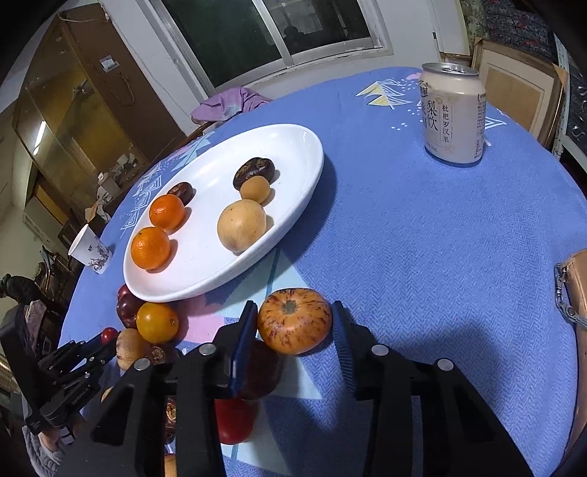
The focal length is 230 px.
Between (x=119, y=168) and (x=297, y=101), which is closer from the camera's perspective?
(x=297, y=101)

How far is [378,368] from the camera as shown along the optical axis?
7.0cm

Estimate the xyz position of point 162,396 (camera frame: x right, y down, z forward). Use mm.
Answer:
(-49, 54, 60)

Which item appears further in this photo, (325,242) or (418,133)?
(418,133)

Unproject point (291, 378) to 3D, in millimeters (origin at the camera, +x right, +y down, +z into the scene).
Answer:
(-2, 75, 117)

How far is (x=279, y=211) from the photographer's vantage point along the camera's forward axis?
0.195 metres

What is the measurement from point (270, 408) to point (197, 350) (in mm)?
68

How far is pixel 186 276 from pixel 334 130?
24.7cm

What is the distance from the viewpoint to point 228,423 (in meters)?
0.089

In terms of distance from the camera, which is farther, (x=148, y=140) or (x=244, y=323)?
(x=148, y=140)

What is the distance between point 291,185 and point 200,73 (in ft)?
4.816

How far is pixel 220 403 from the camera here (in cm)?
9.6

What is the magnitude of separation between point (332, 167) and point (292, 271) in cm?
12.1

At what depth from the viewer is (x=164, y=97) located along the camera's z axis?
3.315ft

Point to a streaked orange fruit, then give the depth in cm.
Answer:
(294, 321), 10.8 cm

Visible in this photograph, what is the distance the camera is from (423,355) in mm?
97

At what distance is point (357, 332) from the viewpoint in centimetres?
9.1

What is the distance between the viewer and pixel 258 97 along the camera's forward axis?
2.785 ft
